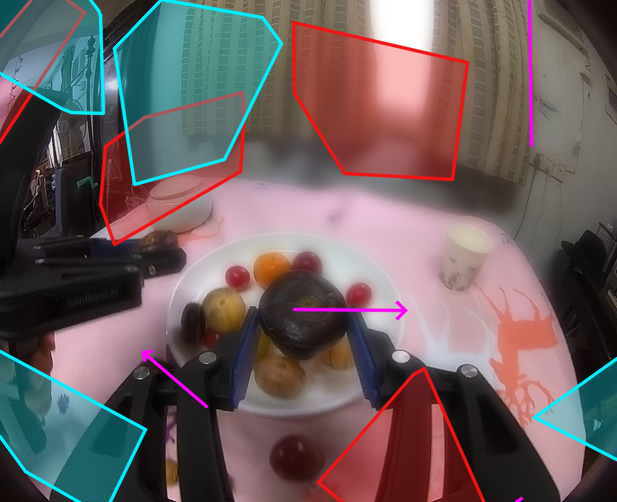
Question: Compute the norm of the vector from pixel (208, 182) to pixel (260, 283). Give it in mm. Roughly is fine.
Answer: 442 mm.

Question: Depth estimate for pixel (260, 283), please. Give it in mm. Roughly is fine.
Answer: 279 mm.

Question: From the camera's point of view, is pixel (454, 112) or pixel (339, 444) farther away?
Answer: Pixel (454, 112).

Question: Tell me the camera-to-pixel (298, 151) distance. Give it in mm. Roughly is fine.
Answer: 950 mm.

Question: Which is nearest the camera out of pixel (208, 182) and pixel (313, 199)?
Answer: Pixel (313, 199).

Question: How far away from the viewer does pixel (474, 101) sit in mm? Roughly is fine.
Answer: 488 mm.

